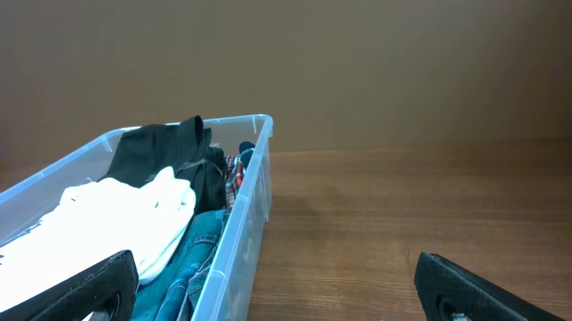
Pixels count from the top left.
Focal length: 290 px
Measured from the camera, pixel column 160, row 252 is 22.4 cm away.
From the viewpoint of this photo, pixel column 445, row 102 is 54.7 cm away.
Pixel column 229, row 96 is at a depth of 60.1 cm.
Measured point to point, pixel column 160, row 252 and pixel column 67, row 202 are 12.6 cm apart.
The distance from pixel column 483, row 197 to pixel column 205, row 259 is 39.5 cm.
